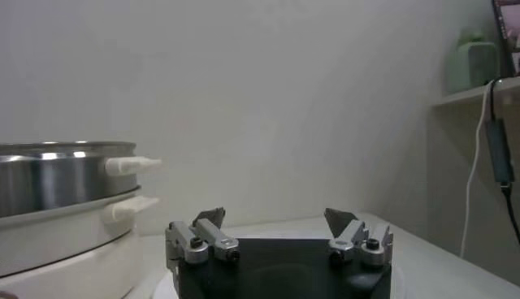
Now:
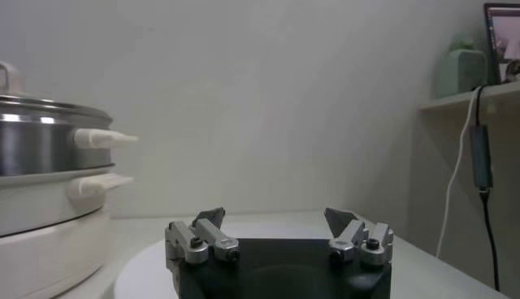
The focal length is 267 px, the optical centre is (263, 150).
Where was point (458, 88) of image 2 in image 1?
[470, 82]
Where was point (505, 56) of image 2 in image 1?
[517, 45]
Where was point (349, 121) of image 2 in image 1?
[361, 124]
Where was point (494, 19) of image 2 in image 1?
[502, 8]
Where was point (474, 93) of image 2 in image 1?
[487, 87]
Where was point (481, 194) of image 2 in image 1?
[503, 189]
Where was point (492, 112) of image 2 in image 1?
[509, 103]
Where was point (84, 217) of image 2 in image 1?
[118, 239]
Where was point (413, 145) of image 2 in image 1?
[428, 143]
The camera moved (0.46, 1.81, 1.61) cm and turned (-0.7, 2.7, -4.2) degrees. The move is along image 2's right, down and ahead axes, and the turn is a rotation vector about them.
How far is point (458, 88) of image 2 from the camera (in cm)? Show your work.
Same point in image 1: (470, 82)
Lens distortion: small
Without the rotation = (470, 82) rotated by (0.7, -2.7, 4.2) degrees = (455, 95)
Parallax in y = 95 - 88 = 7 px, too small to triangulate
Depth ≈ 71.6 cm
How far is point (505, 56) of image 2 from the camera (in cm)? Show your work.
Same point in image 1: (517, 45)
Lens distortion: small
Without the rotation = (517, 45) rotated by (0.7, -2.7, 4.2) degrees = (502, 64)
Parallax in y = 64 - 56 = 8 px, too small to triangulate
Depth ≈ 73.9 cm
